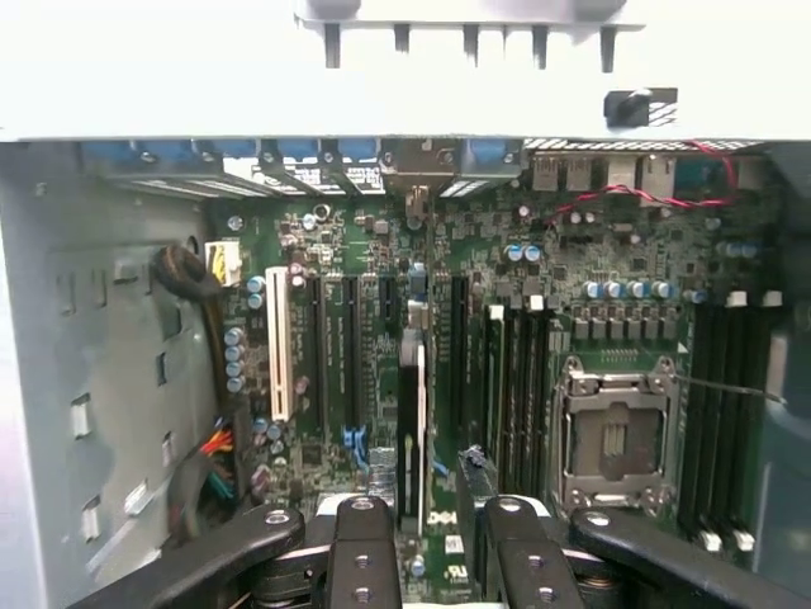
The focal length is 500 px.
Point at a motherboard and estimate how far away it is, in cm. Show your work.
Location: (550, 329)
Endpoints: (251, 413), (767, 341)
Apparent size = sqrt((767 - 251)^2 + (413 - 341)^2) = 521 px
Real size ≈ 30.6 cm
Distance from the camera = focal length * real size / apparent size = 500 * 30.6 / 521 = 29.4 cm
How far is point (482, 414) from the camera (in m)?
0.294
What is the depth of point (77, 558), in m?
0.168
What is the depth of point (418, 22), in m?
0.281
